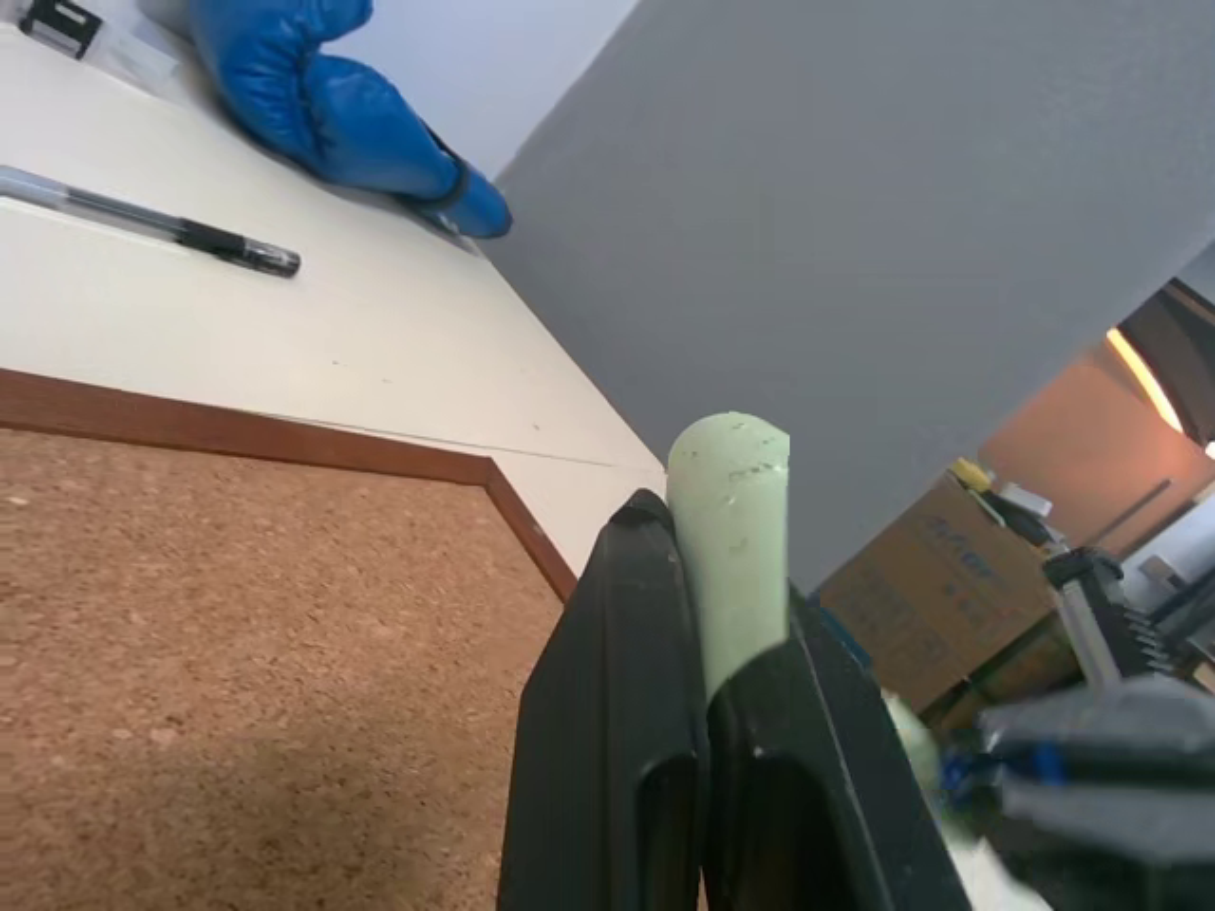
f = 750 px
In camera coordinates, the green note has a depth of 7.6 centimeters.
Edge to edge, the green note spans 1.0 centimeters.
